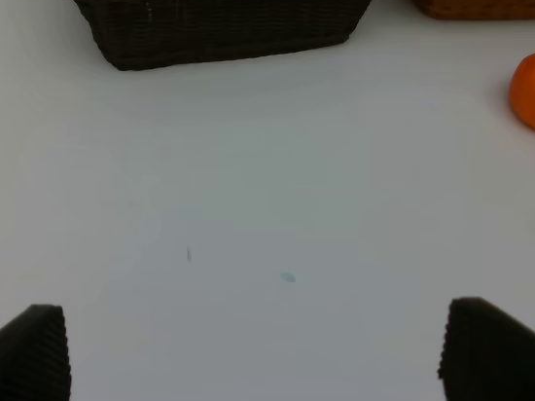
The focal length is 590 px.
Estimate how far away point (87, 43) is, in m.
0.449
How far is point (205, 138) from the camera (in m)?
0.393
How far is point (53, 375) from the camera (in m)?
0.101
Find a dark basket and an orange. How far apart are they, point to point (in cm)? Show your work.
Dark basket: pixel (225, 21), depth ≈ 39.9 cm
Orange: pixel (530, 90), depth ≈ 40.1 cm
Difference in the image plane ≈ 21.0 cm
Depth difference = 40.1 − 39.9 = 0.2 cm
Distance = √(difference in the image plane² + depth difference²) = √(21.0² + 0.2²) = 21.0 cm
